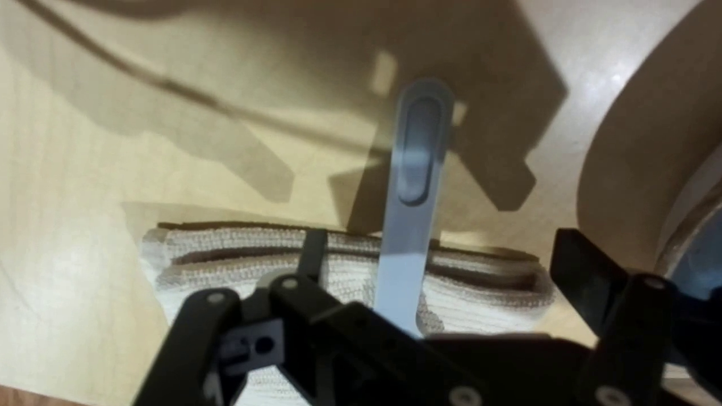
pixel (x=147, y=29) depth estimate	135 mm
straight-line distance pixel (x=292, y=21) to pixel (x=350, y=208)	79 mm
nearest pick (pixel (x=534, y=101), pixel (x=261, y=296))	pixel (x=261, y=296)
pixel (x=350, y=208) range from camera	181 mm
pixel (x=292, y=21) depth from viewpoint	132 mm
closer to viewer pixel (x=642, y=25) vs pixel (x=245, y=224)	pixel (x=642, y=25)
